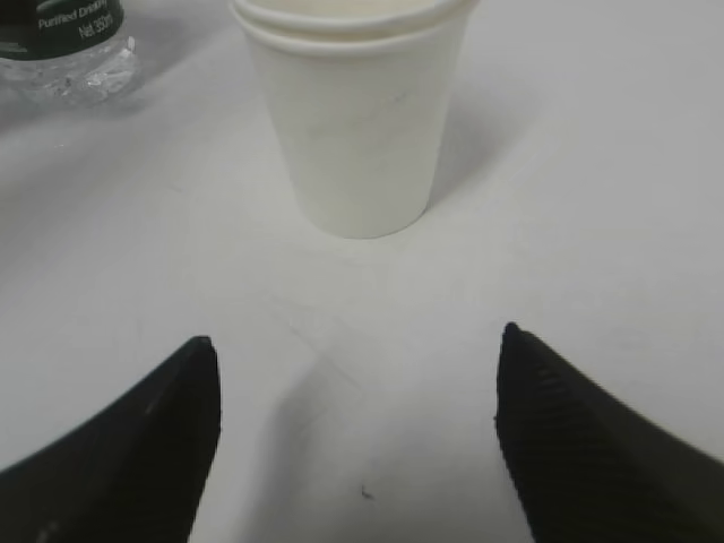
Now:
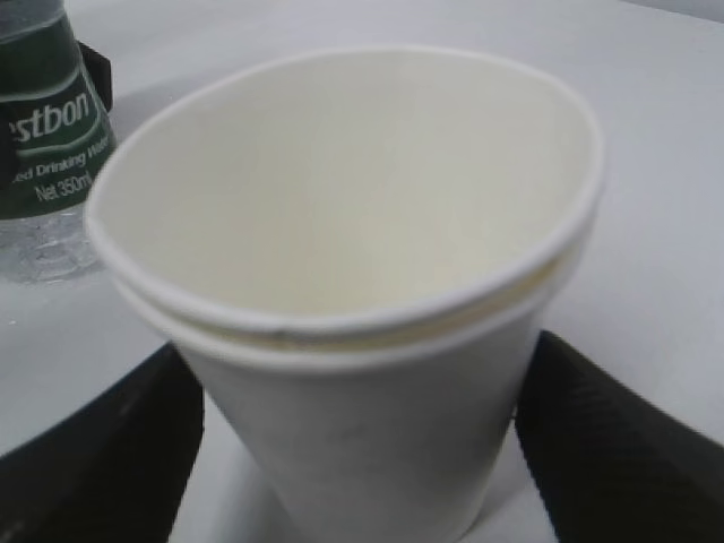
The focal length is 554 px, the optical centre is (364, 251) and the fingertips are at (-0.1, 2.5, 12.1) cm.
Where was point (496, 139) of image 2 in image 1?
out of view
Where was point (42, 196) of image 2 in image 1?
[83, 34]
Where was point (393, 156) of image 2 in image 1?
out of view
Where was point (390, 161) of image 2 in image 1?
out of view
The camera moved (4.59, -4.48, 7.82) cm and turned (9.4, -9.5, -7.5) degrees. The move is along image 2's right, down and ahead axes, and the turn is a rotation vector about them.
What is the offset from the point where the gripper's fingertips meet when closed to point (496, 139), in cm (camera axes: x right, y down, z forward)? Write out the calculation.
Match in image 1: out of view, so can't triangulate
Depth by eye ≈ 10.7 cm
Right of the camera = (x - centre x) * depth / focal length = (496 - 364) * 10.7 / 554 = 2.5 cm
Down from the camera = (y - centre y) * depth / focal length = (139 - 251) * 10.7 / 554 = -2.2 cm
From the fingertips = (right, down, depth) - fingertips = (2.5, -2.2, 10.7) - (-0.1, 2.5, 12.1) = (2.6, -4.7, -1.4) cm
Is that point where the fingertips would close? no
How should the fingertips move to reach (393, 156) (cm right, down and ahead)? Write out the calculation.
Match in image 1: out of view, so can't triangulate
Depth by eye ≈ 12.0 cm
Right of the camera = (x - centre x) * depth / focal length = (393 - 364) * 12.0 / 554 = 0.6 cm
Down from the camera = (y - centre y) * depth / focal length = (156 - 251) * 12.0 / 554 = -2.1 cm
From the fingertips = (right, down, depth) - fingertips = (0.6, -2.1, 12.0) - (-0.1, 2.5, 12.1) = (0.7, -4.6, -0.1) cm
Is that point where the fingertips would close? no
